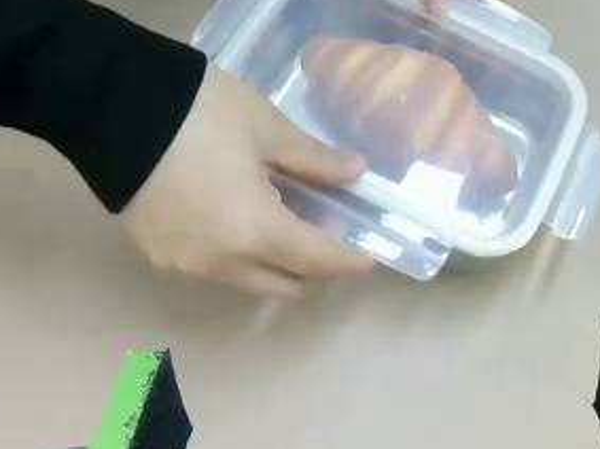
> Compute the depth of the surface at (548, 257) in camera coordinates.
43.9 centimeters
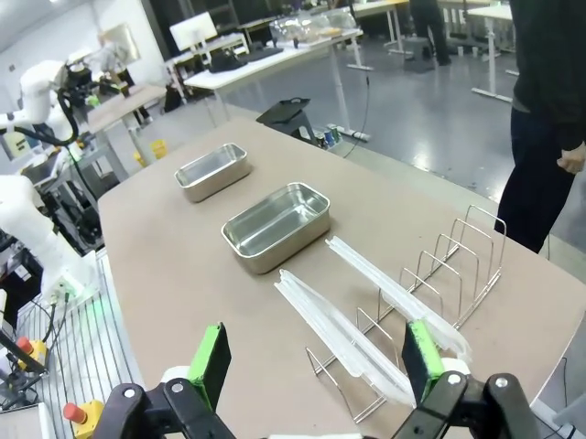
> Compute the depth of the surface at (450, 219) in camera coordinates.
50.5 centimeters
